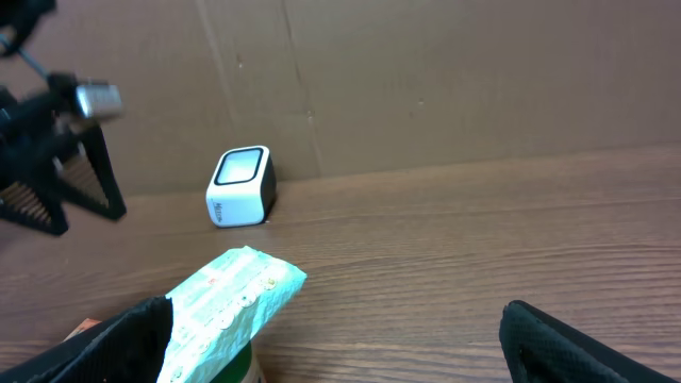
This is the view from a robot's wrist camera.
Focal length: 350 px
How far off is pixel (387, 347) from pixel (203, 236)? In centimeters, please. 34.7 cm
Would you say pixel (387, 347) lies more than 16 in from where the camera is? no
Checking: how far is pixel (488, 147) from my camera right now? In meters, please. 0.582 m
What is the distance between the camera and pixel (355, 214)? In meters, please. 0.507 m
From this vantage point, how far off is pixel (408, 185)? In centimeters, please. 55.8 cm
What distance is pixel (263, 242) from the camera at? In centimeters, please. 48.2 cm
